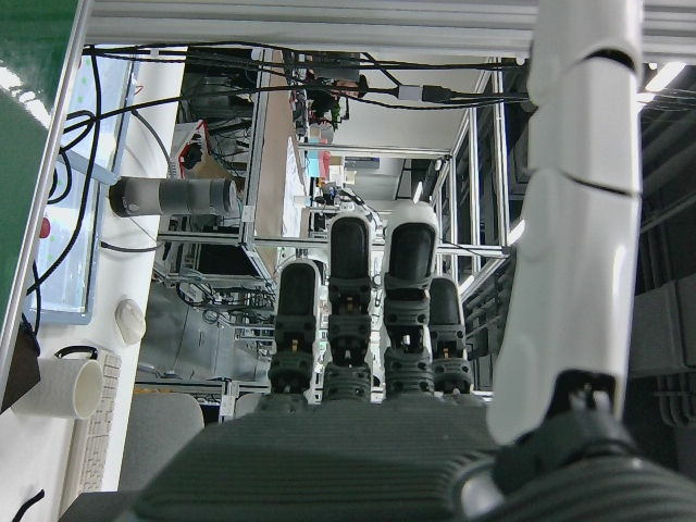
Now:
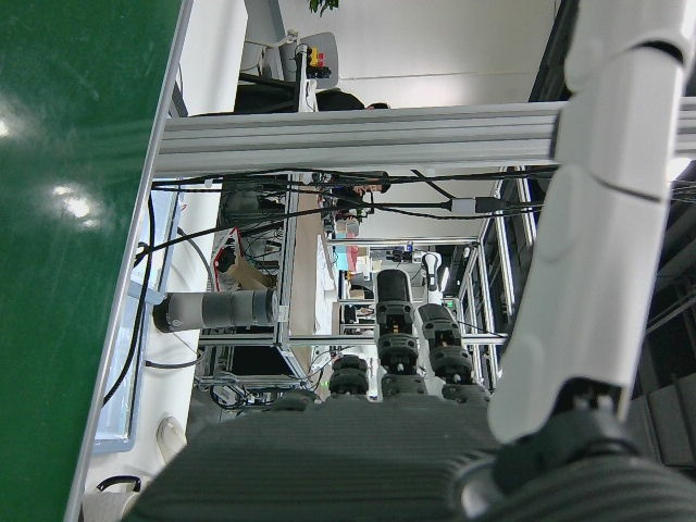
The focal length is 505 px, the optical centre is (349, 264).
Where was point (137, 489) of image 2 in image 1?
[94, 358]
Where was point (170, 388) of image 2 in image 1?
[128, 272]
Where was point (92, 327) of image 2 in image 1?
[22, 167]
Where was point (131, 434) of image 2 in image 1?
[88, 309]
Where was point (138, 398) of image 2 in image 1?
[95, 277]
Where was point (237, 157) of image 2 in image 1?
[183, 25]
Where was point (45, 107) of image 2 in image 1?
out of view
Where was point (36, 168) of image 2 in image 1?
out of view
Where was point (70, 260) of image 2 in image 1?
out of view
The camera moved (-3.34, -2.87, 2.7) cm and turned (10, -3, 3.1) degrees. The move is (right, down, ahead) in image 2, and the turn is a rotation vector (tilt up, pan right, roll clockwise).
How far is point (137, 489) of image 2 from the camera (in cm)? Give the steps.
Match in image 1: (94, 358)
Lens distortion: small
Corrected for the turn = (94, 358) rotated by (-10, 3, -3.1) degrees = (122, 463)
Shift in y = 463 - 489 = -26 px
Pixels from centre = 463 - 264 = 199 px
Depth = (focal length * move down - pixels from centre * move ahead) / shift = (505 * (-2.87) - 199 * 2.7) / (-26) = (-1449.35 - 537.3) / (-26) = -1986.65 / (-26) = 76.4 cm
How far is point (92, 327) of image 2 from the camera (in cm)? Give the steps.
Match in image 1: (22, 167)
Lens distortion: small
Corrected for the turn = (22, 167) rotated by (-10, 3, -3.1) degrees = (61, 274)
Shift in y = 274 - 327 = -53 px
Pixels from centre = 274 - 264 = 10 px
Depth = (focal length * move down - pixels from centre * move ahead) / shift = (505 * (-2.87) - 10 * 2.7) / (-53) = (-1449.35 - 27) / (-53) = -1476.35 / (-53) = 27.9 cm
